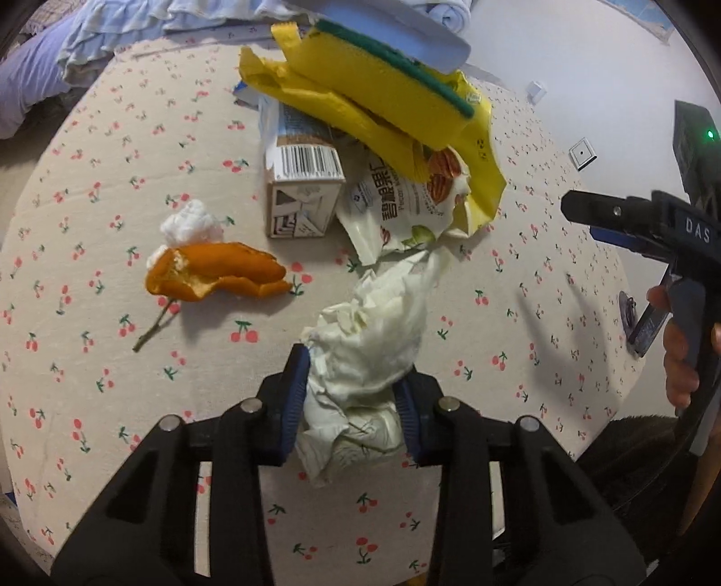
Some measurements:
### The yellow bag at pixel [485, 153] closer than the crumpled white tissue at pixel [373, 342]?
Nope.

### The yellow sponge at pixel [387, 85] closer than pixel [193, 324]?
Yep.

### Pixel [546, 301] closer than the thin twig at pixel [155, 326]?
Nope.

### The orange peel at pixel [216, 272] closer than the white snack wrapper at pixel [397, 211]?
Yep.

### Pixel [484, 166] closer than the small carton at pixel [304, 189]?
Nope.

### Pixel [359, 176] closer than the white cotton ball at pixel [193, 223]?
Nope.

